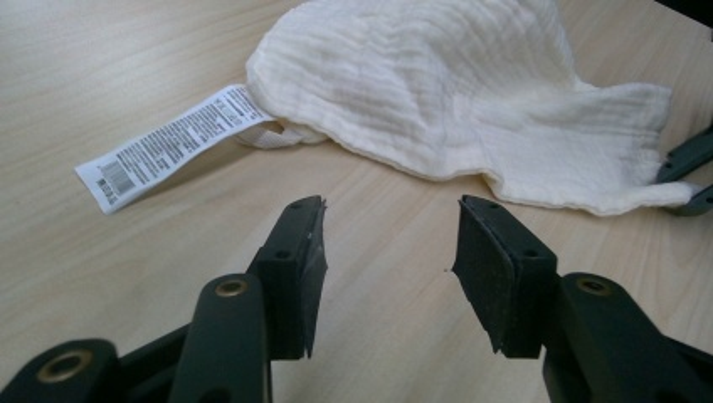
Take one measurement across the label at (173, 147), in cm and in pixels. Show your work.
Real size ≈ 8.6 cm
Opposite edges: (92, 190), (254, 105)
Size in the image = √((254 - 92)² + (190 - 105)²) = 183 px
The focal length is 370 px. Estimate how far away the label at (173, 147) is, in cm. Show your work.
Distance from the camera = focal length · real size / size in the image = 370 · 8.6 / 183 = 17.4 cm
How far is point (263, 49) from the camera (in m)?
0.21
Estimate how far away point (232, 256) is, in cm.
15.1
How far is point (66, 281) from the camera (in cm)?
13.4
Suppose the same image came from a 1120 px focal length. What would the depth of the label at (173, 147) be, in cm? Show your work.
Distance from the camera = focal length · real size / size in the image = 1120 · 8.6 / 183 = 52.6 cm
